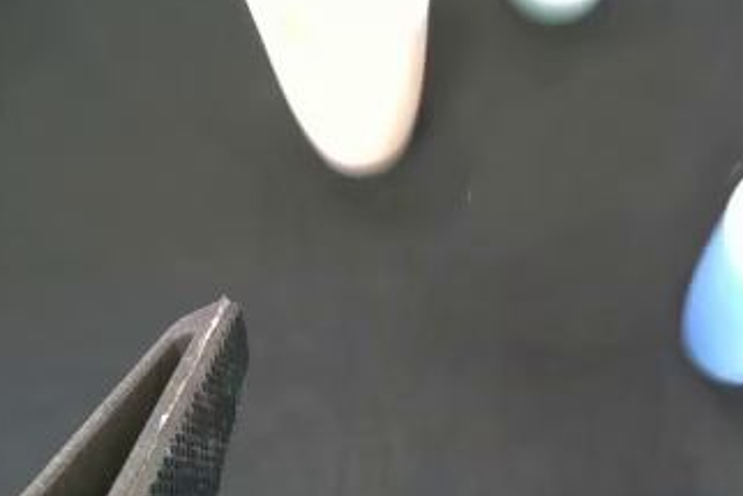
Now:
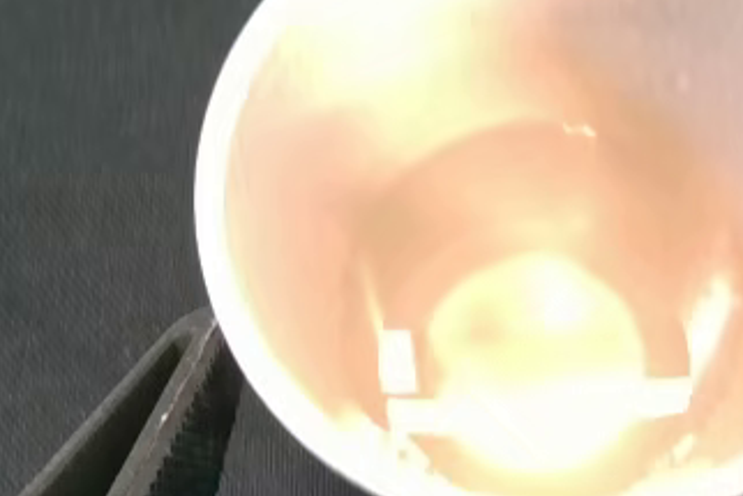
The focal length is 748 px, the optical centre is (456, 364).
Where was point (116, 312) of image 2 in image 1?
[170, 102]
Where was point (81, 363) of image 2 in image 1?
[154, 123]
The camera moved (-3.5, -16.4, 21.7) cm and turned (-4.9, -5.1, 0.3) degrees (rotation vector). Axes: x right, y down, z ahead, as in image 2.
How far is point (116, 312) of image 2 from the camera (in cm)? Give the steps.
Same point in image 1: (170, 102)
Lens distortion: small
With the camera's turn undone = (170, 102) rotated by (4.9, 5.1, -0.3) degrees = (234, 38)
Shift in y = 38 - 312 = -274 px
Pixels from centre = 38 - 364 = -326 px
Depth = (focal length * move down - pixels from centre * move ahead) / shift = (748 * (-16.4) - (-326) * 21.7) / (-274) = (-12267.2 - (-7074.2)) / (-274) = -5193 / (-274) = 19.0 cm
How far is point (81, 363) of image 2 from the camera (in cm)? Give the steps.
Same point in image 1: (154, 123)
Lens distortion: small
With the camera's turn undone = (154, 123) rotated by (4.9, 5.1, -0.3) degrees = (219, 61)
Shift in y = 61 - 363 = -302 px
Pixels from centre = 61 - 364 = -303 px
Depth = (focal length * move down - pixels from centre * move ahead) / shift = (748 * (-16.4) - (-303) * 21.7) / (-302) = (-12267.2 - (-6575.1)) / (-302) = -5692.1 / (-302) = 18.8 cm
